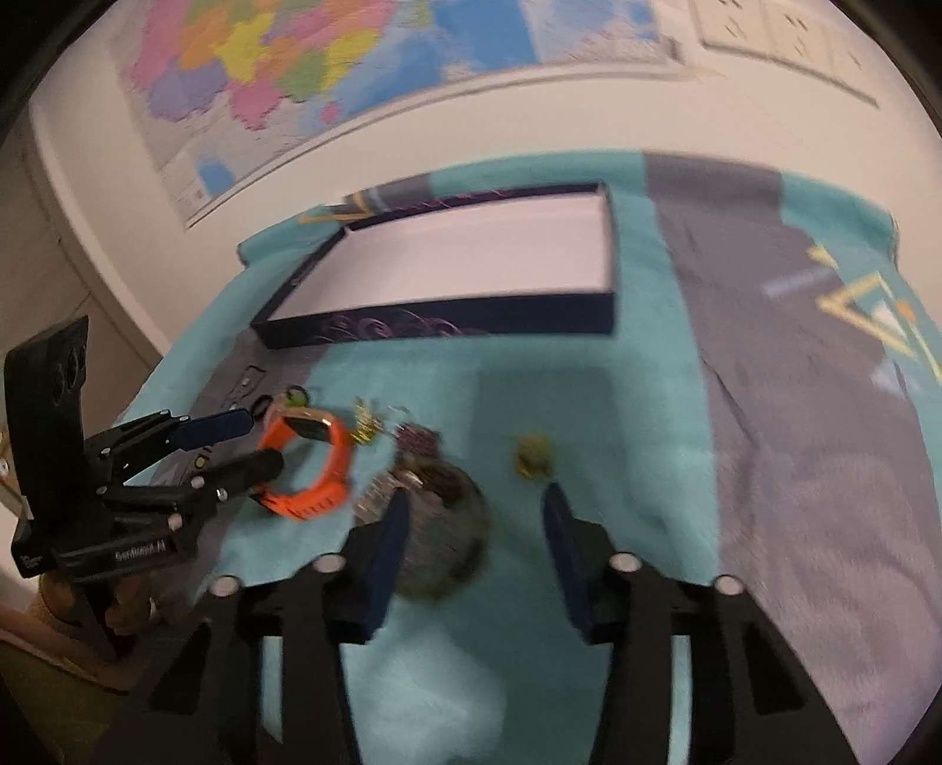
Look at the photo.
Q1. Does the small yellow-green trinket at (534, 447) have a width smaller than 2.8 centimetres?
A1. Yes.

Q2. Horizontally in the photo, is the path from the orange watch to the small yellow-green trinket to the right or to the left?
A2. right

